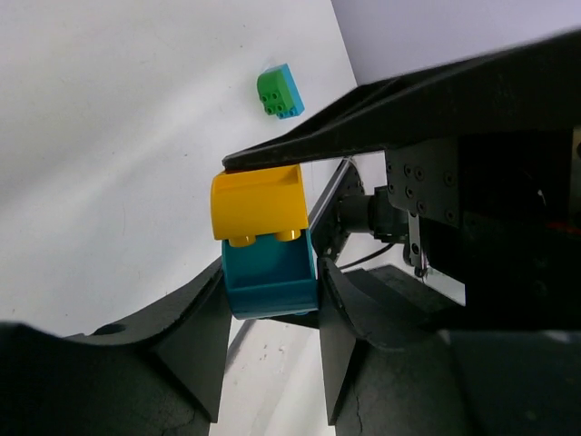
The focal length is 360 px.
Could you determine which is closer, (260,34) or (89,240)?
(89,240)

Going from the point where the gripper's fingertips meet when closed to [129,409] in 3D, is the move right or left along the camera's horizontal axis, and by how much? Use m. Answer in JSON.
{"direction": "left", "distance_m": 0.020}

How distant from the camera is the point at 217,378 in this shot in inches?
4.37

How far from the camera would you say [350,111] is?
0.143m

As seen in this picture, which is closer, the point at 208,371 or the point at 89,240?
the point at 208,371

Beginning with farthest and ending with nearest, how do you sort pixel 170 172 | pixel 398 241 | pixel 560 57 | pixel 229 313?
pixel 398 241 → pixel 170 172 → pixel 229 313 → pixel 560 57

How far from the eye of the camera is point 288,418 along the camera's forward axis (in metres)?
0.500

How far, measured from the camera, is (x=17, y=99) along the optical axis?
239mm

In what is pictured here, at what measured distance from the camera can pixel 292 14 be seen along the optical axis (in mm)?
510

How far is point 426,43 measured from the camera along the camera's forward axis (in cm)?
62.6

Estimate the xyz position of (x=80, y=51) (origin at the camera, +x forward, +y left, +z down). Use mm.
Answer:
(273, 162, -131)

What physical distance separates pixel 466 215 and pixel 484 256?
16 mm

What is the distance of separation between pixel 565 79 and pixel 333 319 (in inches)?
2.92

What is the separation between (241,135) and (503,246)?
0.345 metres

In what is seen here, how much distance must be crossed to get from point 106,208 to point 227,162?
19.3cm

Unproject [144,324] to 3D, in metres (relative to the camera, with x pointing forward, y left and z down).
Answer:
(0.077, 0.032, 0.023)

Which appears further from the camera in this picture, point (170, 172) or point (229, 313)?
point (170, 172)

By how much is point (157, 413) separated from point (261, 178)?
0.084 m

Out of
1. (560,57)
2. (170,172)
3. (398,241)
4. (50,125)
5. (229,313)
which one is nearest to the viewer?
(560,57)

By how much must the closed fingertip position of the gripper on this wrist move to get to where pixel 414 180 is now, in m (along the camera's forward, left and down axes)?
(0.007, -0.061, -0.035)

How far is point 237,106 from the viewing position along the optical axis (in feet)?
1.361

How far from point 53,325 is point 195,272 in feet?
0.439

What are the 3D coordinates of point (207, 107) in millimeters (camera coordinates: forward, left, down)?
(378, 87, -120)

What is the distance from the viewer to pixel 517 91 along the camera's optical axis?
0.085 meters

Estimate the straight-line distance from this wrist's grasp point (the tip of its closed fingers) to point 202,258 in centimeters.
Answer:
23.8

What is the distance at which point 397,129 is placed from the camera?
10.9 cm

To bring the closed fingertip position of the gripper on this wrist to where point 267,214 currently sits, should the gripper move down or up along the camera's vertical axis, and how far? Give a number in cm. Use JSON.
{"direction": "up", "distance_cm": 2.0}
